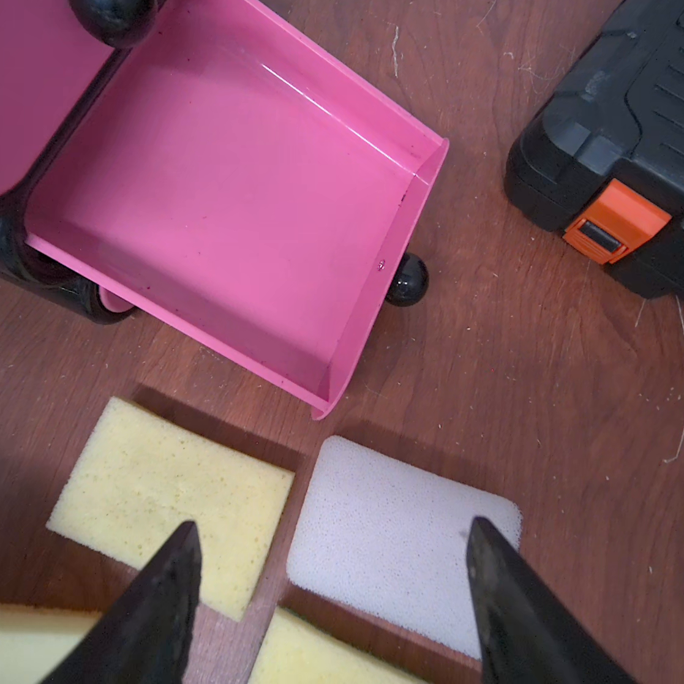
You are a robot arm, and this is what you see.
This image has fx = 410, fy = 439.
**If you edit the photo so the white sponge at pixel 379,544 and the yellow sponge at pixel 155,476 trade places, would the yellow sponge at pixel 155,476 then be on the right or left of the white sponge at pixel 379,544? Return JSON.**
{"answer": "right"}

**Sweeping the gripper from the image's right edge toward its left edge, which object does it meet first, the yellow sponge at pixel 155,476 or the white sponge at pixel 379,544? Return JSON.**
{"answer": "the white sponge"}

